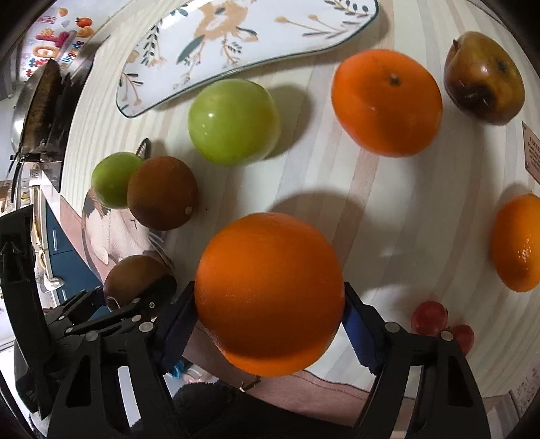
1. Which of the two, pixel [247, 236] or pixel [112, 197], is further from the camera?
pixel [112, 197]
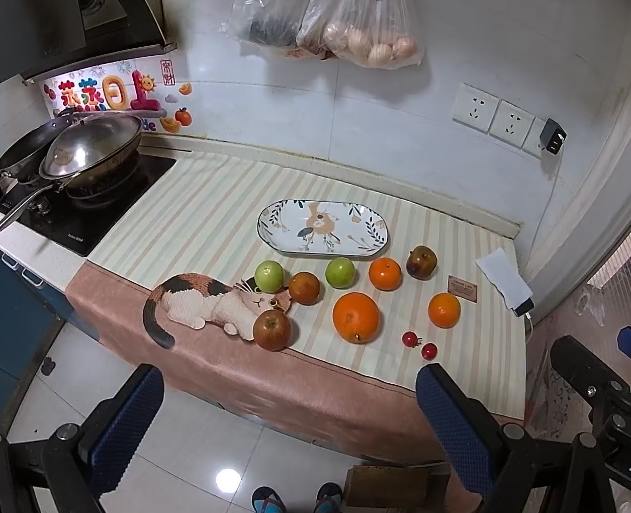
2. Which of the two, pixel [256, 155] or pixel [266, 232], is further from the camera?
pixel [256, 155]
